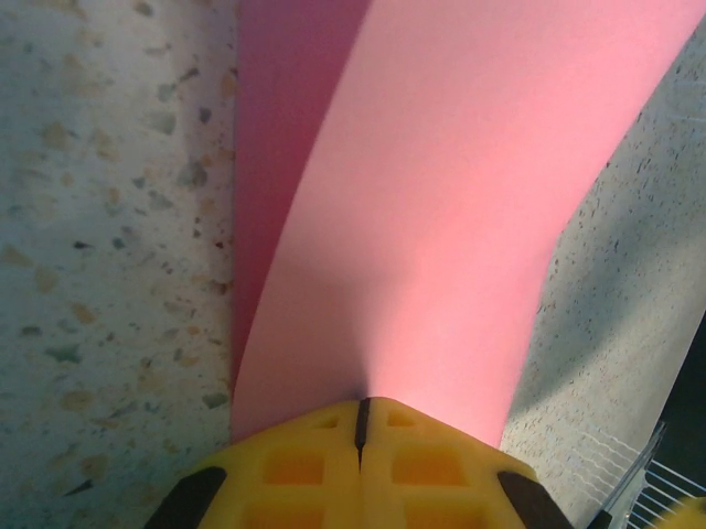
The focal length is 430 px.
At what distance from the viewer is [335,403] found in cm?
8.5

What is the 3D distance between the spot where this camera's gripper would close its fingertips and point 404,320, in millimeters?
24

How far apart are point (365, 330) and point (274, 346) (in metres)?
0.022

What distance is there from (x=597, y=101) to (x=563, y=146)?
1.9 centimetres

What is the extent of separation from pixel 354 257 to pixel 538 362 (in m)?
0.114

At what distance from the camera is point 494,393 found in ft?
0.464

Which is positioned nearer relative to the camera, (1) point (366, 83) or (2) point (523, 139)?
(1) point (366, 83)

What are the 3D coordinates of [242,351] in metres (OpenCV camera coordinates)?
(-0.017, 0.014, 0.067)

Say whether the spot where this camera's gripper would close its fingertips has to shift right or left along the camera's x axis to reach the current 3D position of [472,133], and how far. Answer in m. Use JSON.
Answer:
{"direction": "right", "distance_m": 0.024}

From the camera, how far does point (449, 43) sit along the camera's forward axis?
0.077m

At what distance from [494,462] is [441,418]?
0.191 feet

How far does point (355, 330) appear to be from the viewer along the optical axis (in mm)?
84

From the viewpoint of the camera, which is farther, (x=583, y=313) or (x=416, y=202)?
(x=583, y=313)

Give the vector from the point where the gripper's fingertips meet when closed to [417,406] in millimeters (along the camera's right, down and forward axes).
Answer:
(15, 2, 17)

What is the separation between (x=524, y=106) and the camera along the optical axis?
100 mm

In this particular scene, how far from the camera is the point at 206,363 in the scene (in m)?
0.064

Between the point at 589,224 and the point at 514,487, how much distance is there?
116mm

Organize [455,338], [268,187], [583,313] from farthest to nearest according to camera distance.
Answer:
[583,313] > [455,338] > [268,187]

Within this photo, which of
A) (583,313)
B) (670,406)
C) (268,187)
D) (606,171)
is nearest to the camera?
(268,187)

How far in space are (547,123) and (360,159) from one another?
6.4 cm

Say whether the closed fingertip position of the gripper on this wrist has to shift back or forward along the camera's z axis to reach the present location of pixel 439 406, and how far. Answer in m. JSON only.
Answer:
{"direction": "forward", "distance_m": 0.025}

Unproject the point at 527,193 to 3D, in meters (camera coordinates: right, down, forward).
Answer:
(0.047, -0.019, 0.114)

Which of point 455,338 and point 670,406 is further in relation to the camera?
point 670,406

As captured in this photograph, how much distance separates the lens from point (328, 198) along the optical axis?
0.229ft

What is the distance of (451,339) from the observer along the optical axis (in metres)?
0.111

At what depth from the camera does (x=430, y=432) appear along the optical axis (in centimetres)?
7.3

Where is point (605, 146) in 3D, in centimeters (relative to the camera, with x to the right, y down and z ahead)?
(8.0, -3.7, 13.5)
